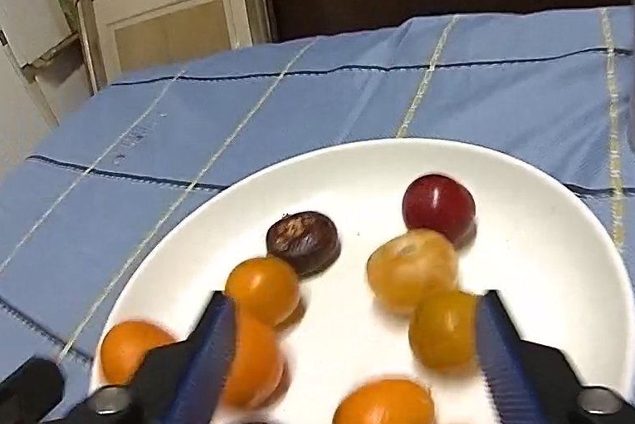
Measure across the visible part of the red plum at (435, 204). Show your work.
True size ≈ 3.8 cm
Endpoints: (404, 195), (475, 217)
Apparent size = √((475 − 404)² + (217 − 195)²) = 74 px
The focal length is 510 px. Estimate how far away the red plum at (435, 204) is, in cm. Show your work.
Distance from the camera = focal length × true size ÷ apparent size = 510 × 3.8 ÷ 74 = 26.2 cm
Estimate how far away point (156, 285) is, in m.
0.270
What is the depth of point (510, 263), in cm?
24.8
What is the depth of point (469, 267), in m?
0.257
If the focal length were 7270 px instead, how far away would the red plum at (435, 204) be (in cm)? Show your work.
Distance from the camera = focal length × true size ÷ apparent size = 7270 × 3.8 ÷ 74 = 373.3 cm
